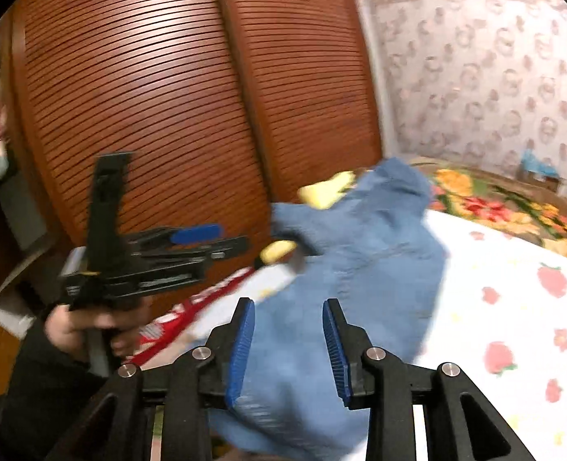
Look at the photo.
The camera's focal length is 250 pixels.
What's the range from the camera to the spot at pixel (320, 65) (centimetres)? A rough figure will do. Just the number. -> 86
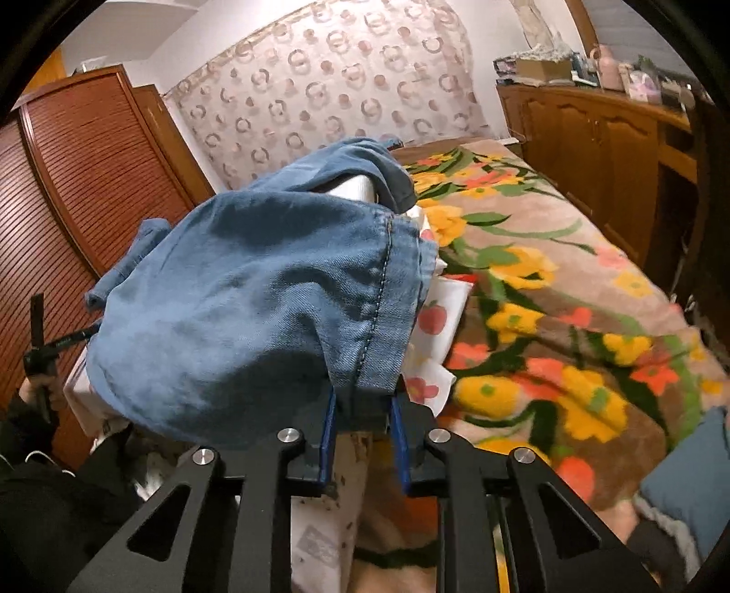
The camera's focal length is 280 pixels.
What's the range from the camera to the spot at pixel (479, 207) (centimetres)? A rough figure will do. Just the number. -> 68
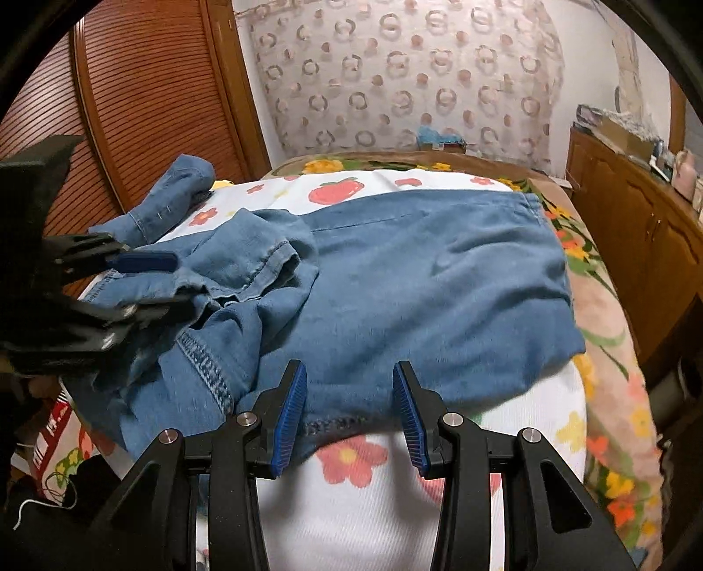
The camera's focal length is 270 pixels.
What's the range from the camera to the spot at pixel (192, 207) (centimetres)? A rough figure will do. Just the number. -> 40
